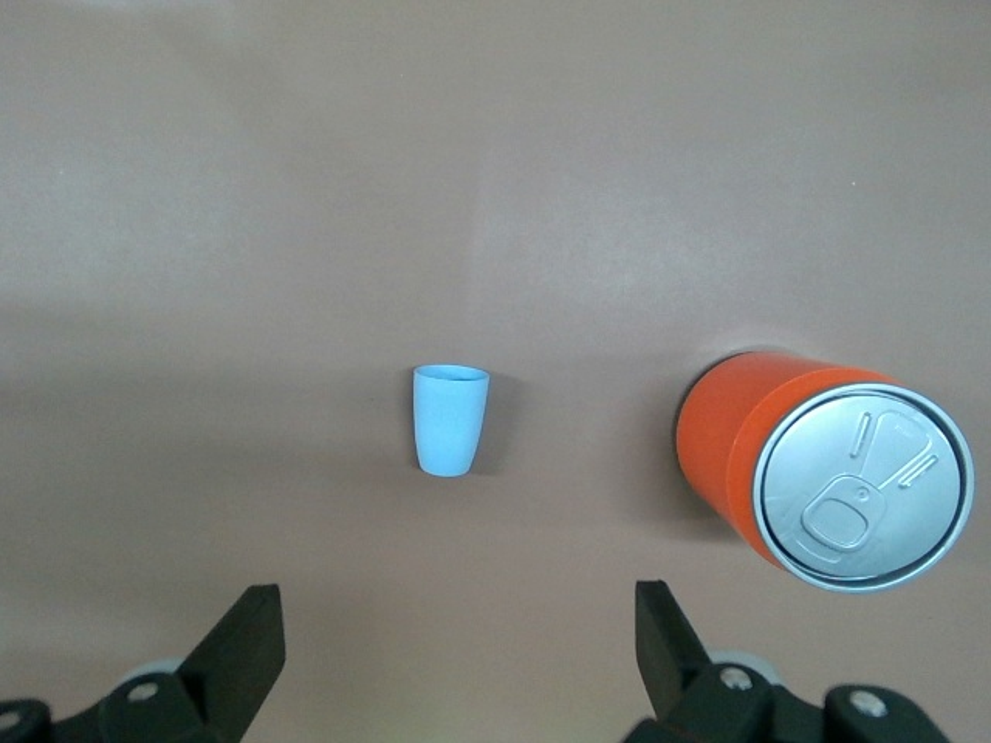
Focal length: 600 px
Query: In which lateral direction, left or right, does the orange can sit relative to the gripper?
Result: I'm going with right.
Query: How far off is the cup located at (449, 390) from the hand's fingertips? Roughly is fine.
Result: The cup located at (449, 390) is 43 cm away.
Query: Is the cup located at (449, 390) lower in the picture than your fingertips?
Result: No.
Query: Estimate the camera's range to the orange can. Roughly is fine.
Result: Close to 45 cm.
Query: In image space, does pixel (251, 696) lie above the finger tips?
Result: No.
